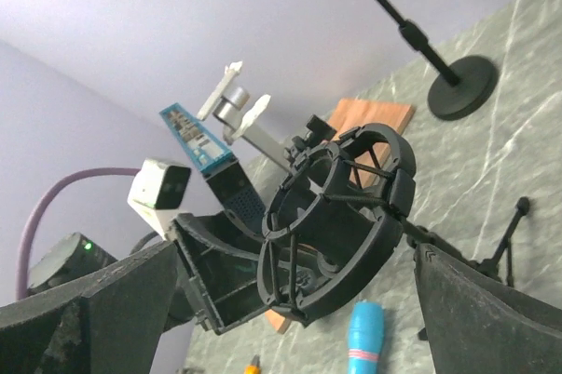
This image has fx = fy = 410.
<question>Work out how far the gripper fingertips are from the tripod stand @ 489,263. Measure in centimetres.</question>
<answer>Approximately 35.6cm</answer>
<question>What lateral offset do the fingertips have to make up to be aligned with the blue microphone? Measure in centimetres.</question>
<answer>Right: 7.6cm</answer>
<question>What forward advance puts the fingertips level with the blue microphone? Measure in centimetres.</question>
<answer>Approximately 12.0cm</answer>
